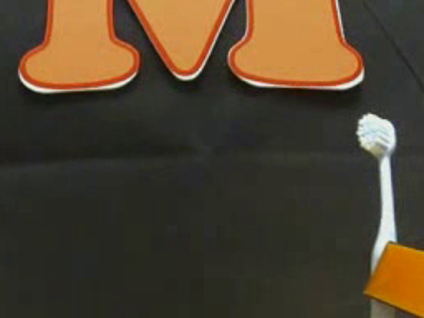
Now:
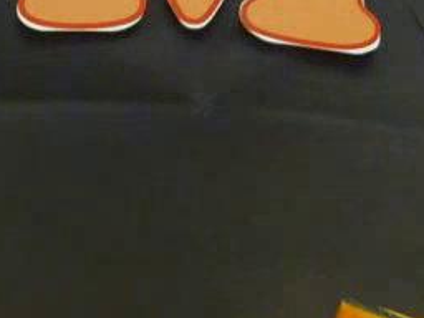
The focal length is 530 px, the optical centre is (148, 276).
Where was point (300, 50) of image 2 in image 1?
[289, 91]
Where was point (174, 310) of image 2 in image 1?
out of view
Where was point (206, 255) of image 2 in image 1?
[220, 298]
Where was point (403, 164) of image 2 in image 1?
[401, 192]
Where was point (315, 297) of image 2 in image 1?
out of view
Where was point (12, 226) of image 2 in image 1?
[32, 281]
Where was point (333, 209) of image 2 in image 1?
[339, 242]
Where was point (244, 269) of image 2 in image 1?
[259, 307]
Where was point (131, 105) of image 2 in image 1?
[135, 158]
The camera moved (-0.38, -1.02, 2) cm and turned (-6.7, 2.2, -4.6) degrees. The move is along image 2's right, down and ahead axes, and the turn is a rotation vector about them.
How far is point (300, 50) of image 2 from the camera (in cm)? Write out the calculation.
Same point in image 1: (289, 91)
Lens distortion: too large to triangulate
Depth ≈ 49.3 cm
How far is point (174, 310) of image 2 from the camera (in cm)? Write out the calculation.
Same point in image 1: out of view, so can't triangulate
Depth ≈ 58.8 cm
